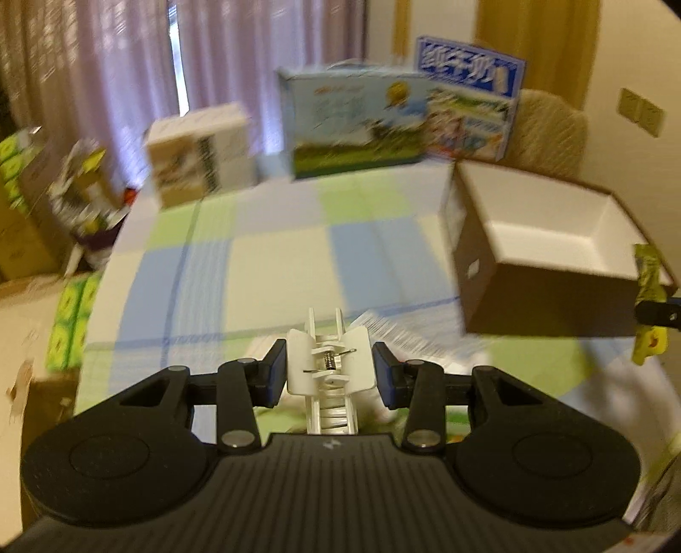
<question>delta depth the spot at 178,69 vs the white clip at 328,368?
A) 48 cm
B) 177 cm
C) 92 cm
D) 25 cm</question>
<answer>C) 92 cm</answer>
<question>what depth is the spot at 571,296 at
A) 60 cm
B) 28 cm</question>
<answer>B) 28 cm</answer>
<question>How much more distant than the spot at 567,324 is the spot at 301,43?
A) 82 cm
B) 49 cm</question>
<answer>A) 82 cm</answer>
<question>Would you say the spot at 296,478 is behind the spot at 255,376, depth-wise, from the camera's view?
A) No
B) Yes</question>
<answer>A) No</answer>
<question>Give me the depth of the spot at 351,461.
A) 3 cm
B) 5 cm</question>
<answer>B) 5 cm</answer>
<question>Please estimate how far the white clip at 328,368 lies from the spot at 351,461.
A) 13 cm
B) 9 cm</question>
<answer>B) 9 cm</answer>
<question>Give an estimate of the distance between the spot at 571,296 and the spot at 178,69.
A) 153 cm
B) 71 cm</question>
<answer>A) 153 cm</answer>
